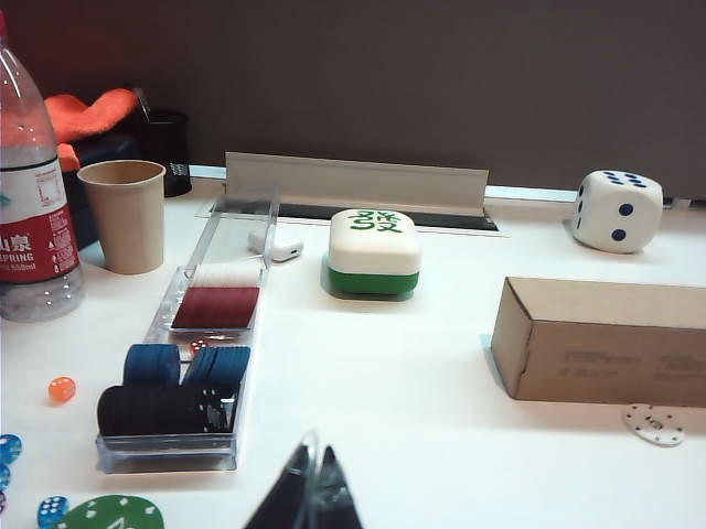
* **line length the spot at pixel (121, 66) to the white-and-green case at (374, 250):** 18.6 inches
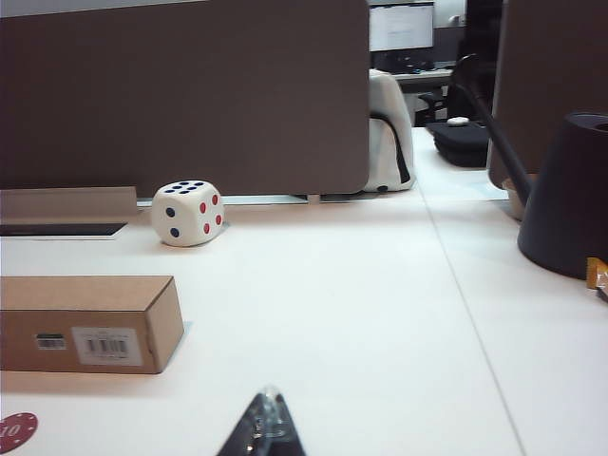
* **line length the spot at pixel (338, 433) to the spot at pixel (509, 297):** 10.2 inches
